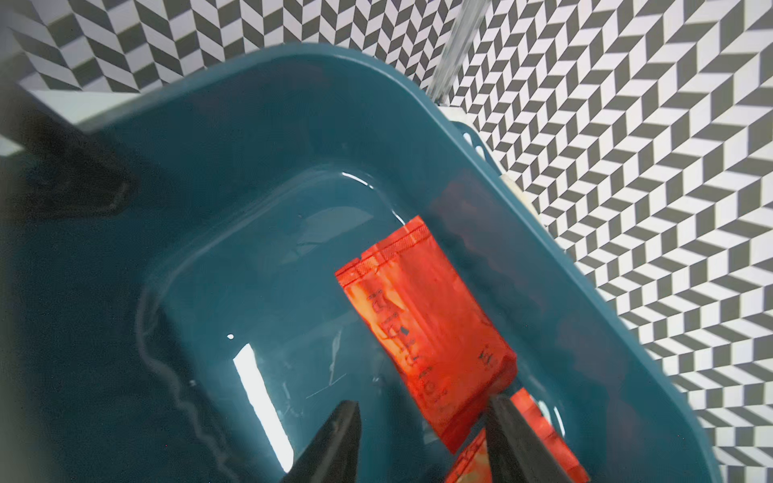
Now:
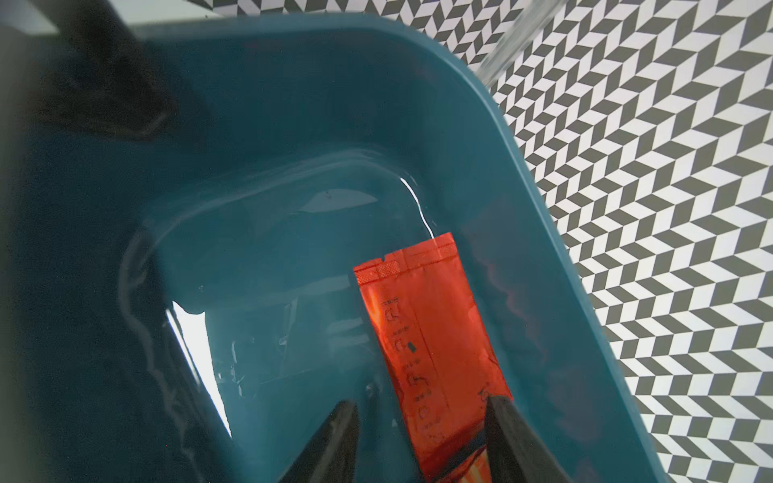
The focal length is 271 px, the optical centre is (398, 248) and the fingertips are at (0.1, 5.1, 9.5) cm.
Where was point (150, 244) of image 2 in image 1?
[156, 296]
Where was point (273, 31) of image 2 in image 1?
[197, 87]
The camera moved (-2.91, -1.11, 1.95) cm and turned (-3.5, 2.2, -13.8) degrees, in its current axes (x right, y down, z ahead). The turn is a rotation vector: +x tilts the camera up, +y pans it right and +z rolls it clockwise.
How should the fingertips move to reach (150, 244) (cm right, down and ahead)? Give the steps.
Same point in image 1: (156, 296)
Lens distortion: small
Corrected for the turn = (156, 296) rotated by (3.5, -2.2, 13.8) degrees = (135, 219)
Parallax in y = 219 - 244 = -25 px
Pixels from centre = 219 - 248 = -29 px
Depth = (focal length * move down - pixels from centre * move ahead) / parallax = (271 * (-1.11) - (-29) * 1.95) / (-25) = (-300.81 - (-56.55)) / (-25) = -244.26 / (-25) = 9.8 cm
Right of the camera = (x - centre x) * depth / focal length = (150 - 398) * 9.8 / 271 = -9.0 cm
Down from the camera = (y - centre y) * depth / focal length = (244 - 248) * 9.8 / 271 = -0.1 cm
Offset = (right, down, depth) - fingertips = (-9.0, -0.1, 9.8) - (0.1, 5.1, 9.5) = (-9.1, -5.2, 0.3) cm
Between the fingers? no
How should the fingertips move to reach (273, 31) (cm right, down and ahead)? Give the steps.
Same point in image 1: (197, 87)
Lens distortion: small, but non-square pixels can throw off triangulation
Depth ~ 8.1 cm
Right of the camera ~ -3.7 cm
Down from the camera ~ -6.1 cm
Offset = (right, down, depth) - fingertips = (-3.7, -6.1, 8.1) - (0.1, 5.1, 9.5) = (-3.8, -11.2, -1.4) cm
Between the fingers? no
